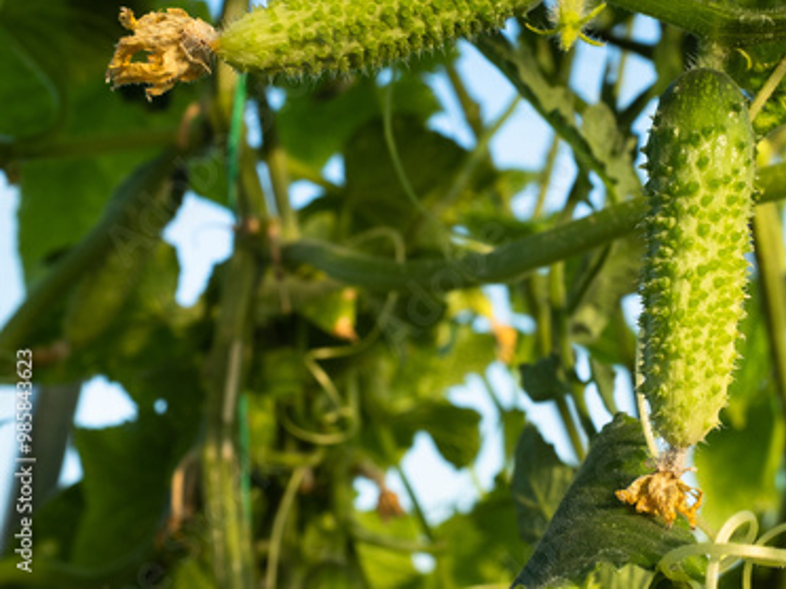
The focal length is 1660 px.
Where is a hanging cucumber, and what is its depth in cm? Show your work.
Pixel: (694, 273)
Endpoints: (668, 522), (710, 70)
Apparent size = √((710 − 668)² + (522 − 70)²) = 454 px
True size ≈ 9.8 cm
Depth = focal length × true size ÷ apparent size = 1660 × 9.8 ÷ 454 = 35.8 cm
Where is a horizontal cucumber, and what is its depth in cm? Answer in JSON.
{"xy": [347, 17], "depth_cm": 35.6}
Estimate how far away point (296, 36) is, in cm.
34.9
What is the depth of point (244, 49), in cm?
34.6
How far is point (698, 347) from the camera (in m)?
0.35
